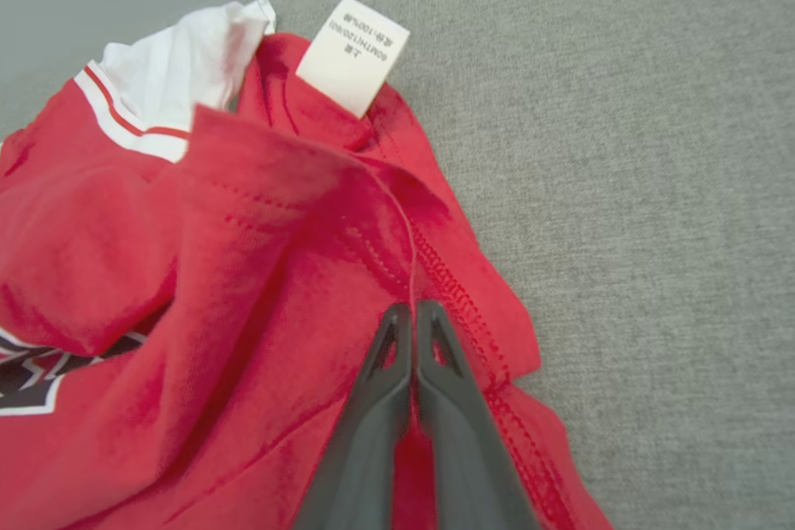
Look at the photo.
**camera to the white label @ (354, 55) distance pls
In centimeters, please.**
14cm or so.

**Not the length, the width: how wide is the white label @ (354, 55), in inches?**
Maybe 1in.

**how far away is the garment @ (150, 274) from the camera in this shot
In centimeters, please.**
About 13cm.

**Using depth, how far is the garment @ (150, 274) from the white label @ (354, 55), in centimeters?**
My estimate is 10cm.

